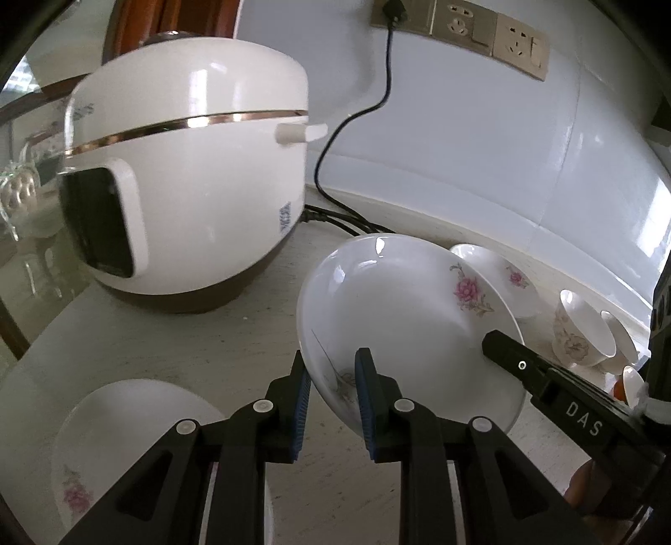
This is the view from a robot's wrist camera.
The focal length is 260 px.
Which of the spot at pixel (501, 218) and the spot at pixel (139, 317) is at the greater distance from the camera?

The spot at pixel (501, 218) is the more distant one.

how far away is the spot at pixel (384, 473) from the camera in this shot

It's roughly 13.9 centimetres from the lens.

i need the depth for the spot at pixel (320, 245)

Its depth is about 32.1 centimetres.

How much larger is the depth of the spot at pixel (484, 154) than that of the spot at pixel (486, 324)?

It's 14.7 centimetres farther away.

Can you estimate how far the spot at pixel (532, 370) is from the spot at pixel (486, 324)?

Straight line: 5.7 centimetres.

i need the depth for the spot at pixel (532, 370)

I'd estimate 10.5 centimetres.

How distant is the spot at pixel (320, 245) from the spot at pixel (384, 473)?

Looks like 25.8 centimetres.

